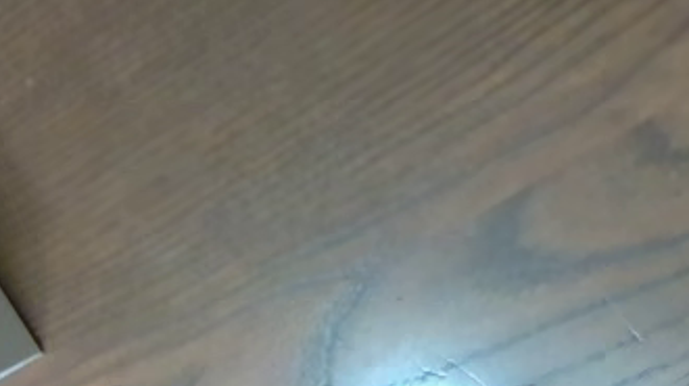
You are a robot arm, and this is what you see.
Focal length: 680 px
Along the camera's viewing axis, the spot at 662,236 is 25.7 cm out.
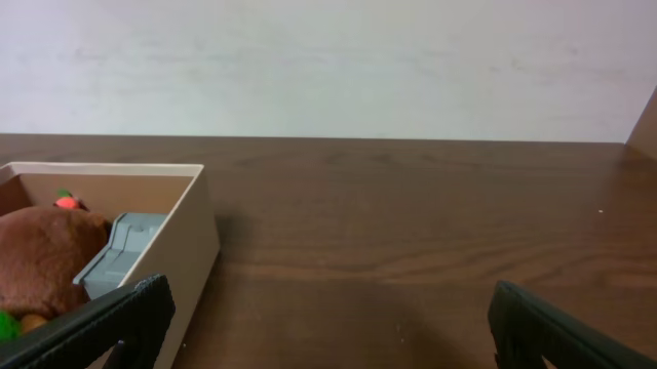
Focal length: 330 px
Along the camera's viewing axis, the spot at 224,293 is 30.5 cm out.
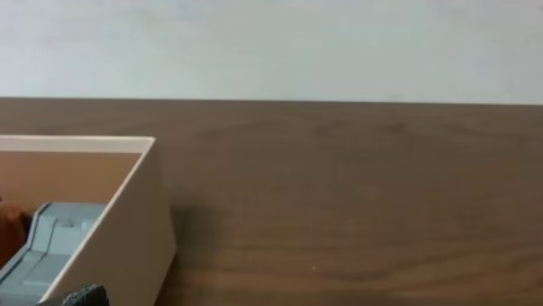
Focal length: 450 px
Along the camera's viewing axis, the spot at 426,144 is 49.4 cm out.
